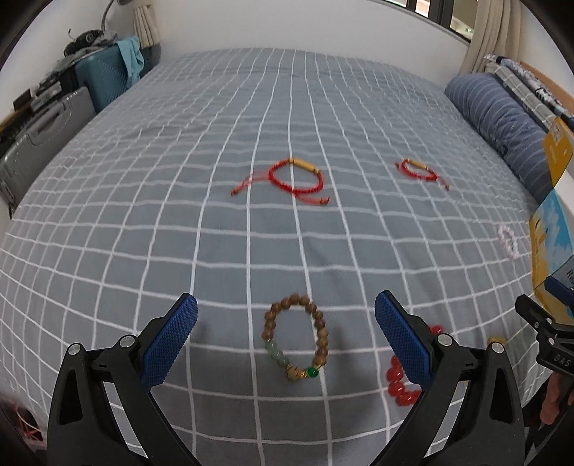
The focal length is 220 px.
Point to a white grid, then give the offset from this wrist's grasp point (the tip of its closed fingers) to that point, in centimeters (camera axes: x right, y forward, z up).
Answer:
(251, 118), offset (-6.4, 24.6, 25.8)

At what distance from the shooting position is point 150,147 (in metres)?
0.304

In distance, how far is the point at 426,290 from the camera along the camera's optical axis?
18.2cm

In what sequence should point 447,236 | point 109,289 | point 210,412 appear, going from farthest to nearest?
point 447,236
point 109,289
point 210,412

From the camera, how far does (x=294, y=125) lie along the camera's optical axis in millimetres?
361

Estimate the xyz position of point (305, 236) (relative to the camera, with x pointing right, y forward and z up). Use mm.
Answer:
(19, 210, -1)

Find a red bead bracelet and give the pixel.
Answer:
(400,385)

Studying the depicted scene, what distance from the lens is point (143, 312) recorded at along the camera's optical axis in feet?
0.486

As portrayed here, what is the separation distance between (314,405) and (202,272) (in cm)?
13.9

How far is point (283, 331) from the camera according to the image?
155mm

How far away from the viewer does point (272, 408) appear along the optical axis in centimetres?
11.7

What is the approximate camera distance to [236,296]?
16.9cm

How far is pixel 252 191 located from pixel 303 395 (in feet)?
0.679

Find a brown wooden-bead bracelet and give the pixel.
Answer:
[295, 341]

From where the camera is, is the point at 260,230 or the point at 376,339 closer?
the point at 376,339

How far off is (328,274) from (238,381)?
115 millimetres

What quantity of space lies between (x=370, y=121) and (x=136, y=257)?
50.5cm

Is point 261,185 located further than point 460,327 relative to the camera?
Yes

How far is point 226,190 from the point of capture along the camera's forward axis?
242mm

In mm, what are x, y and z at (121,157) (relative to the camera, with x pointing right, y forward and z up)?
(-286, 288, 135)
